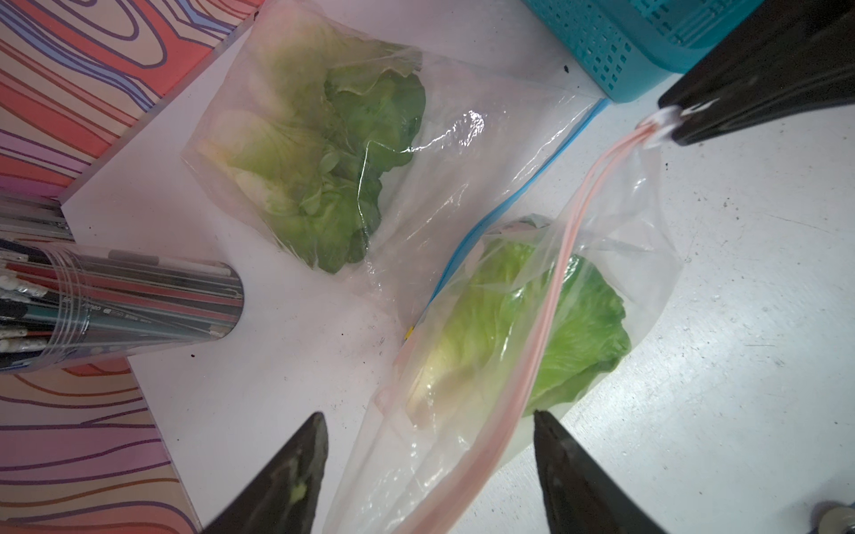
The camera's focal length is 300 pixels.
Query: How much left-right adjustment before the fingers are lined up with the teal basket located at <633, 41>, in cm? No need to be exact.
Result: 13 cm right.
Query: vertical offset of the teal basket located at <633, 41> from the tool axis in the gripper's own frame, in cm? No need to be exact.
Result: 12 cm up.
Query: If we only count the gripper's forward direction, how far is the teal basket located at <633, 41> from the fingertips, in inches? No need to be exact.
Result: 7 in.
